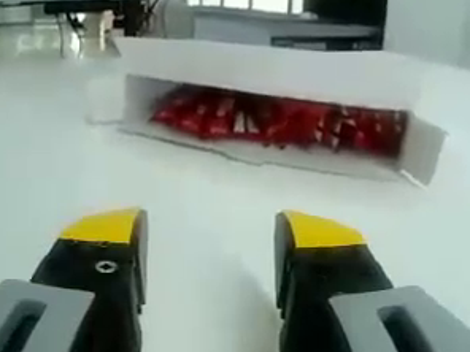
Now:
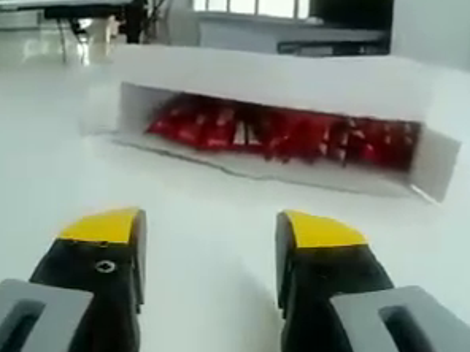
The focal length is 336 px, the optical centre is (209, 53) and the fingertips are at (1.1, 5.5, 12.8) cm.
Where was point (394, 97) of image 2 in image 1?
[385, 88]
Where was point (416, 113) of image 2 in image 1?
[405, 102]
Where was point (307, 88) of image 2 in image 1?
[302, 79]
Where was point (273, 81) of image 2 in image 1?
[271, 73]
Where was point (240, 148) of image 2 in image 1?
[240, 136]
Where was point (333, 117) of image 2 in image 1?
[327, 106]
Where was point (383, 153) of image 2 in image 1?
[373, 139]
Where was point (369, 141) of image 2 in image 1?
[360, 129]
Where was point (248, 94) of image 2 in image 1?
[247, 84]
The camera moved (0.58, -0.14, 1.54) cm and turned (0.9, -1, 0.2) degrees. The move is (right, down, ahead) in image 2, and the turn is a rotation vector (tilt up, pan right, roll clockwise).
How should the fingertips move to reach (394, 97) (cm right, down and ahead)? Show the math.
Match in image 1: (385, 88)
Lens distortion: too large to triangulate
Estimated depth ≈ 19.6 cm
Right of the camera ≈ 12.2 cm
Down from the camera ≈ 2.9 cm
Offset = (right, down, depth) - fingertips = (12.2, 2.9, 19.6) - (1.1, 5.5, 12.8) = (11.1, -2.6, 6.8) cm
Is that point where the fingertips would close? no
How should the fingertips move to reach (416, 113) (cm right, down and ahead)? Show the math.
Match in image 1: (405, 102)
Lens distortion: too large to triangulate
Estimated depth ≈ 19.2 cm
Right of the camera ≈ 13.9 cm
Down from the camera ≈ 4.0 cm
Offset = (right, down, depth) - fingertips = (13.9, 4.0, 19.2) - (1.1, 5.5, 12.8) = (12.8, -1.5, 6.4) cm
Is that point where the fingertips would close? no
